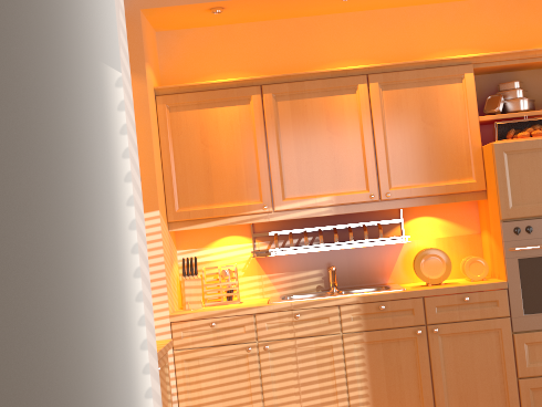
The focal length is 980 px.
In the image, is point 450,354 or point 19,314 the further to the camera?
point 450,354

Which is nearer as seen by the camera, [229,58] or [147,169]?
[147,169]

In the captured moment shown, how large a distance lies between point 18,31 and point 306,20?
14.0ft

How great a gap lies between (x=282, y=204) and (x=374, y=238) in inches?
25.6

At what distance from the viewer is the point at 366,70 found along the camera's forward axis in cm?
550

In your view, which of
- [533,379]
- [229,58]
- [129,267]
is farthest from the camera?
[229,58]

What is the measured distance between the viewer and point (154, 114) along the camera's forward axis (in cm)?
542

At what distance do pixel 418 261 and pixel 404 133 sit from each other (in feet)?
2.37

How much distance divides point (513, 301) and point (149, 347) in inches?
150

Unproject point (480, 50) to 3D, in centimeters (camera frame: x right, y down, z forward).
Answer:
(125, -91, 581)

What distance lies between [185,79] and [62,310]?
428 cm

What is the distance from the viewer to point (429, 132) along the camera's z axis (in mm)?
5488

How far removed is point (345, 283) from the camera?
5796mm

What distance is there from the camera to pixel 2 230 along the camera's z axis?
168 cm

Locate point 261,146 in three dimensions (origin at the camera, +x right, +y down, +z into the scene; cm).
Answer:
(-5, -32, 550)

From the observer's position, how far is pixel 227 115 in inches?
217

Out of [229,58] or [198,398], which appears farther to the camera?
[229,58]

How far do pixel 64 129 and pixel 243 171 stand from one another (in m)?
3.83

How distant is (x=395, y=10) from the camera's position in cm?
583

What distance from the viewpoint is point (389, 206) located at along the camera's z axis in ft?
18.1

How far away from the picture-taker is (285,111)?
551cm

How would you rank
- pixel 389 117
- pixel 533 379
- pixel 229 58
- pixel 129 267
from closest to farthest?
pixel 129 267 < pixel 533 379 < pixel 389 117 < pixel 229 58

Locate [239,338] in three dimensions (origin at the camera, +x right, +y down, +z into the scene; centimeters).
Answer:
(-17, 72, 521)
